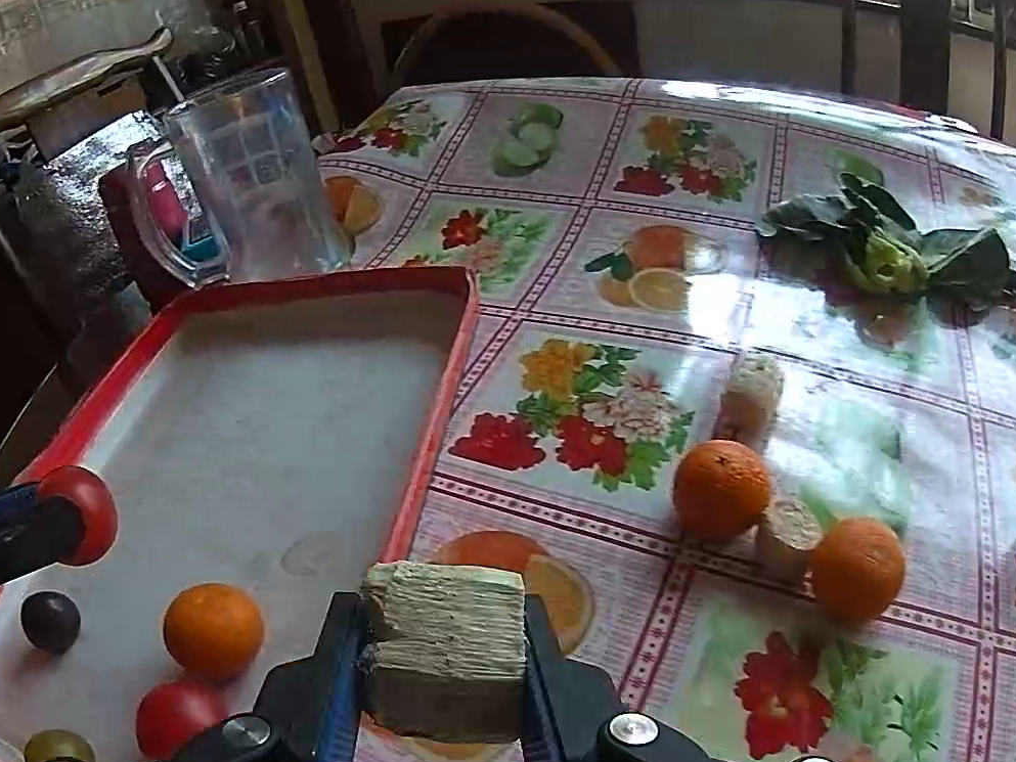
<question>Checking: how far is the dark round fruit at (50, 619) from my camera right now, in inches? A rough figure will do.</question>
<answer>About 9 in</answer>
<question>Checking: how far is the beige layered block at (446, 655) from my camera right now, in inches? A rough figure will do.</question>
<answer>About 4 in</answer>
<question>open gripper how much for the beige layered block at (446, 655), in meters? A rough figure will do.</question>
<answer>About 0.03 m</answer>
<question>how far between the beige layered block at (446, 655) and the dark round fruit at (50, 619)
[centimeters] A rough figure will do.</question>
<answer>About 21 cm</answer>
